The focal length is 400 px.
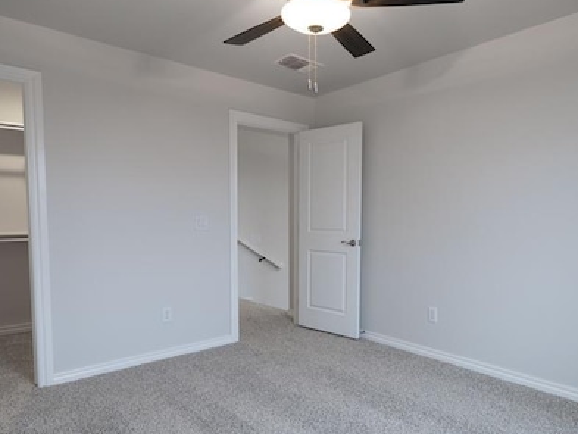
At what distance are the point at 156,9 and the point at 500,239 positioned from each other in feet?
8.72

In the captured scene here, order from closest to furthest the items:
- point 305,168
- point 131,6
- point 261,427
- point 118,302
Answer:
1. point 261,427
2. point 131,6
3. point 118,302
4. point 305,168

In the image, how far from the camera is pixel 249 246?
5.61 metres

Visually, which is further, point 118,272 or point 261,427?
point 118,272

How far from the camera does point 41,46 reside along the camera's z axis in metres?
2.83

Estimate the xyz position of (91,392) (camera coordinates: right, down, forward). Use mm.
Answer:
(-1269, 1146, 2658)

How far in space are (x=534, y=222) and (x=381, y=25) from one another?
64.0 inches

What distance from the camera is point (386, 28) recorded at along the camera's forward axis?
8.77 feet

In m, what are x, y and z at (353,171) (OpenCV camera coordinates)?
(0.61, -0.40, 3.69)

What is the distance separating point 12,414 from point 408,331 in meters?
2.79

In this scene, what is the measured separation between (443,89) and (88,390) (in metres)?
3.31

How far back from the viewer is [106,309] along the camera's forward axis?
3.04 meters

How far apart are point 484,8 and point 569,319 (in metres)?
1.97

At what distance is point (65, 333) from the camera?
2.86m

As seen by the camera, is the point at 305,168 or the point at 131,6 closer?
the point at 131,6

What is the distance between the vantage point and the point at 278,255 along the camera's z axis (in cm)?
531

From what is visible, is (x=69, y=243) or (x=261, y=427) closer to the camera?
(x=261, y=427)

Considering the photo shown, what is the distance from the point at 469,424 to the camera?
2105 mm

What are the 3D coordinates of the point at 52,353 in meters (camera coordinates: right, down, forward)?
(-1.58, 0.93, 2.79)

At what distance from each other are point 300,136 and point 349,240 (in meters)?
1.19

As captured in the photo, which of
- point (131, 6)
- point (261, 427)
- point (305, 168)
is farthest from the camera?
point (305, 168)

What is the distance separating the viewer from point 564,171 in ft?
8.02

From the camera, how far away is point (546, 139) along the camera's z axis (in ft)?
8.31
